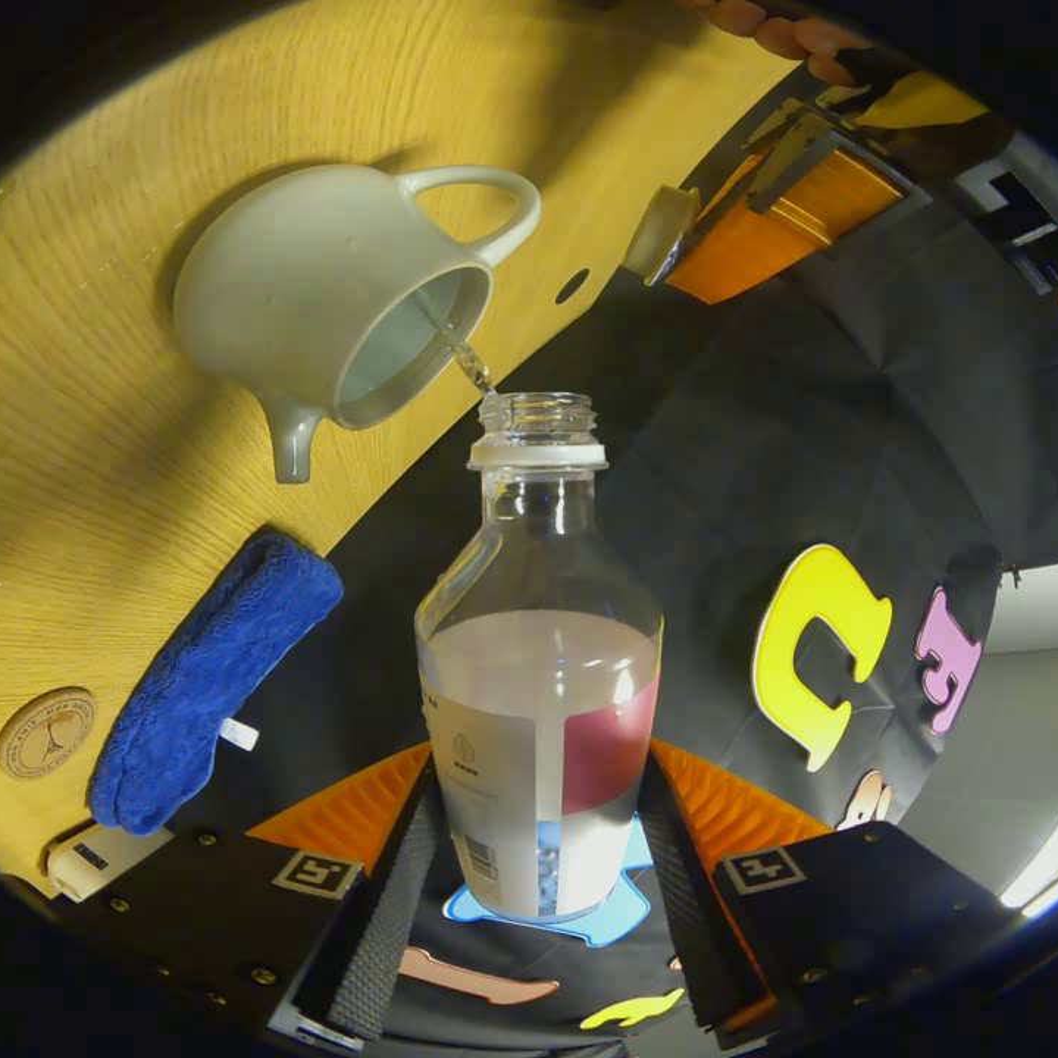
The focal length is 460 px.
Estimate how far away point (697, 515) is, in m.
0.548
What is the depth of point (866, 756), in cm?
60.3
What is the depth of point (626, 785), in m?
0.100
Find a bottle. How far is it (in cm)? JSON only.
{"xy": [537, 614], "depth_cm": 9.0}
